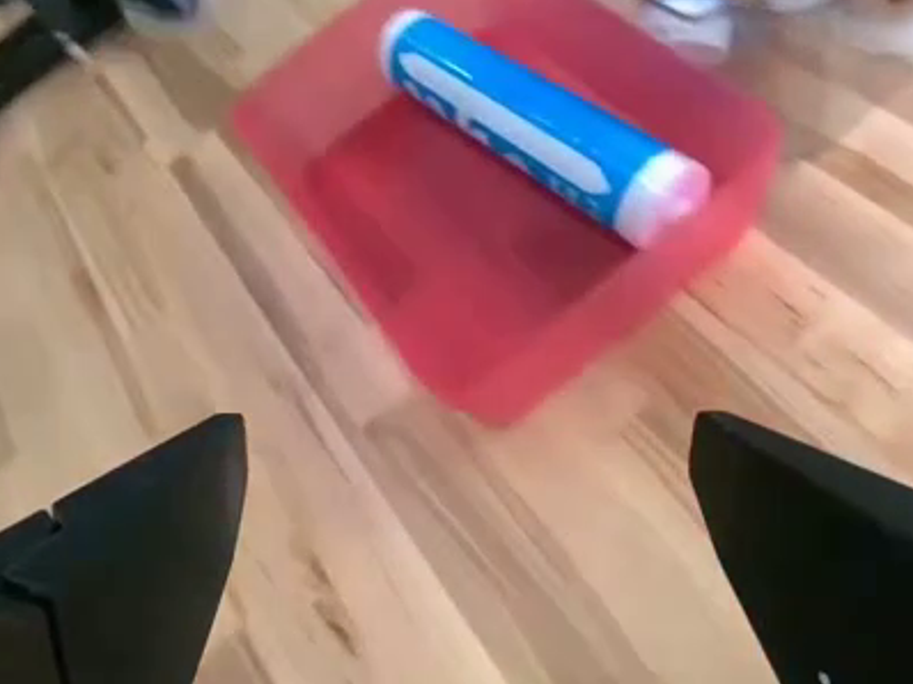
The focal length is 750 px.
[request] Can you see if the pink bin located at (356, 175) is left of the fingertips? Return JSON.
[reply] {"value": true}
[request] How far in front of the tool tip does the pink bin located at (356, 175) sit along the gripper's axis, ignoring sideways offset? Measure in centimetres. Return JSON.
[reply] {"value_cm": 38.0}
